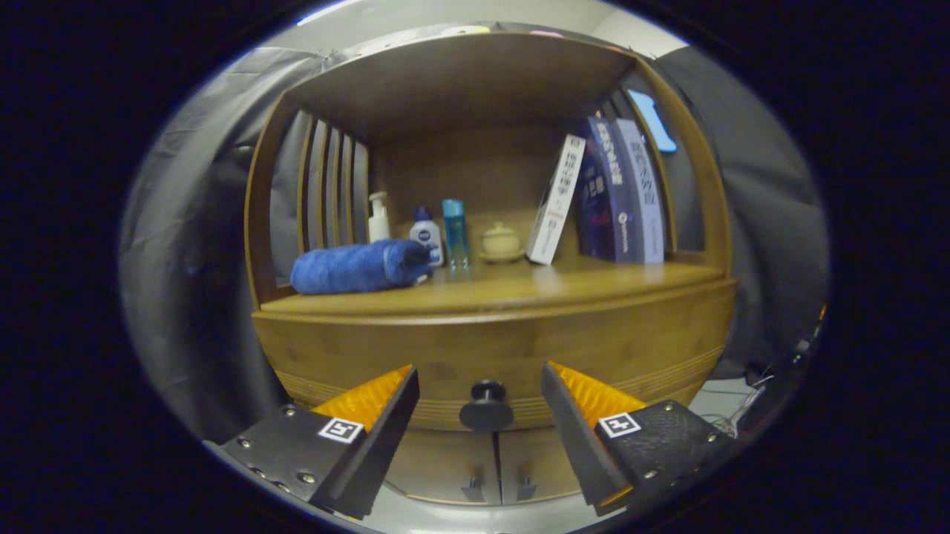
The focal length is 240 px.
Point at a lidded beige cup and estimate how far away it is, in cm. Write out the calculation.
Location: (501, 242)
Opposite edges: (482, 242), (520, 242)
Apparent size = 520 - 482 = 38 px
Actual size ~ 6.9 cm
Distance = focal length * actual size / apparent size = 240 * 6.9 / 38 = 43.6 cm
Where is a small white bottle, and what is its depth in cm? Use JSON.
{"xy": [427, 236], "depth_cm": 46.2}
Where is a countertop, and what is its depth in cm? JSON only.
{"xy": [505, 289], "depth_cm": 22.6}
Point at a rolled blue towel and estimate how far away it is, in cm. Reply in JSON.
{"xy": [360, 267], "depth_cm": 25.0}
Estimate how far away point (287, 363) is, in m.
0.20
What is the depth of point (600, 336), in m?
0.17
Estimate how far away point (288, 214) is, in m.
0.51
